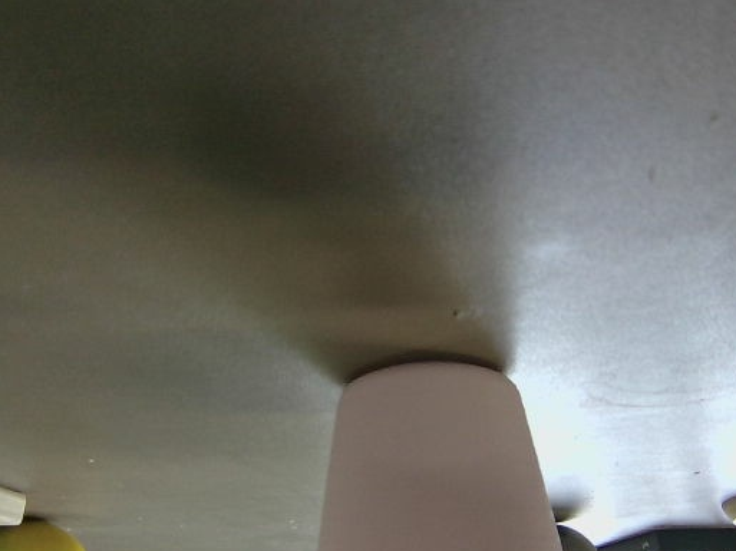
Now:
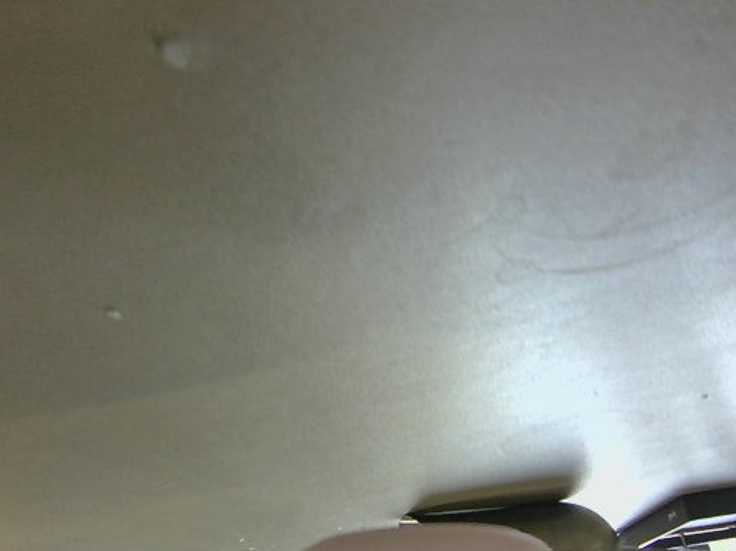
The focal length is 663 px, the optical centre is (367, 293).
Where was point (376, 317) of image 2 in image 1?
hidden
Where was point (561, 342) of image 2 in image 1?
[606, 436]
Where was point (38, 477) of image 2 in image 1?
[189, 469]
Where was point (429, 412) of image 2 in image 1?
hidden
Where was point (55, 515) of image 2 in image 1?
[173, 492]
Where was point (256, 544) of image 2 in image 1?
[299, 525]
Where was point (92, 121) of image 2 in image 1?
[398, 332]
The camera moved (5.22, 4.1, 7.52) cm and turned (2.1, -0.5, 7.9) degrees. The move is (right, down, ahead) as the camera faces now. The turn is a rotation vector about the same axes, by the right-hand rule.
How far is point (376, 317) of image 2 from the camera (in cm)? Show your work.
Same point in image 1: hidden, so can't triangulate
Depth: about 16.8 cm
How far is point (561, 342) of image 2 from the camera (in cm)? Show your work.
Same point in image 1: (606, 436)
Lens distortion: small
Corrected for the turn = (606, 436) rotated by (-2.1, 0.5, -7.9) degrees = (634, 427)
Shift in y = 427 - 342 = 85 px
Pixels from centre = 427 - 293 = 134 px
Depth = (focal length * move down - pixels from centre * move ahead) / shift = (663 * 4.1 - 134 * 7.52) / 85 = (2718.3 - 1007.68) / 85 = 1710.62 / 85 = 20.1 cm
